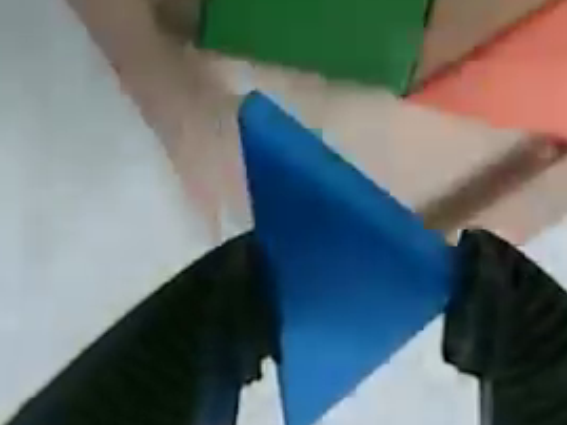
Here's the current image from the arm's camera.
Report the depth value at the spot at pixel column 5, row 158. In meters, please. The depth is 0.16 meters.
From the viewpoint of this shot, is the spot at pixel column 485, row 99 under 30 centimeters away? Yes.
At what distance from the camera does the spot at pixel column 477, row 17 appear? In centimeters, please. The camera is 15 centimeters from the spot at pixel column 477, row 17.
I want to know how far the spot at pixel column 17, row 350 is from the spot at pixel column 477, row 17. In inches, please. About 4 inches apart.
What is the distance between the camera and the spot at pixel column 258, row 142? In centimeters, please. 11 centimeters or so.
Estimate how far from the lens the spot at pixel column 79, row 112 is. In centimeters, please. Maybe 16 centimeters.
